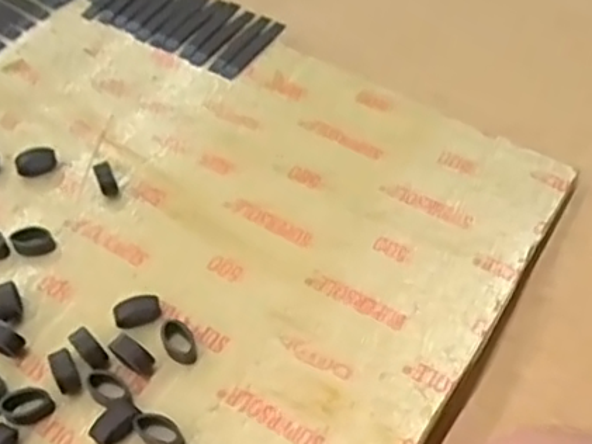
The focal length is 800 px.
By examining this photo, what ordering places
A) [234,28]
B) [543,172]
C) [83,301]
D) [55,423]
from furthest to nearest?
[234,28], [543,172], [83,301], [55,423]

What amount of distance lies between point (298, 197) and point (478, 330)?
123 millimetres

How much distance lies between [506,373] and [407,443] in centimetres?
7.1

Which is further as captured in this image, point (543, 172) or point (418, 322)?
point (543, 172)

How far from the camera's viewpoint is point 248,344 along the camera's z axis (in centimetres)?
38.3

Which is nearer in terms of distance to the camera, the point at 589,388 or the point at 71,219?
the point at 589,388

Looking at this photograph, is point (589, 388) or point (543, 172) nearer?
point (589, 388)

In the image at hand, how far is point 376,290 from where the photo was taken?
0.398 m

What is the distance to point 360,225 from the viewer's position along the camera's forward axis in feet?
1.397

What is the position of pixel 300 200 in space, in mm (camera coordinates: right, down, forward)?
(2, -12, 439)

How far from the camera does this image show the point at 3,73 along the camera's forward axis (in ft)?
1.685

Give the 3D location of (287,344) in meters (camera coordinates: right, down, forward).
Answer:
(-0.004, 0.058, 0.382)

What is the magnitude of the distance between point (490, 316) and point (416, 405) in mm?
60

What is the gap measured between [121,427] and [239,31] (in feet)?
0.903

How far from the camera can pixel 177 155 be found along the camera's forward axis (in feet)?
1.523

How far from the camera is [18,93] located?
50.4 cm

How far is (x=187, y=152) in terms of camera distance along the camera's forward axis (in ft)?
1.525

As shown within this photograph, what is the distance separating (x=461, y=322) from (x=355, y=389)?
6.2 cm

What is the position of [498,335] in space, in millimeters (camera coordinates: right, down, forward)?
(101, 57, 398)

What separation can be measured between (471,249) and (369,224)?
5.6 cm

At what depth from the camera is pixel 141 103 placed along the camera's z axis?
1.615 feet

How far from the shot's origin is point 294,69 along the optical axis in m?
0.503

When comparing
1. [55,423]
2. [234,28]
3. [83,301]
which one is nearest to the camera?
[55,423]
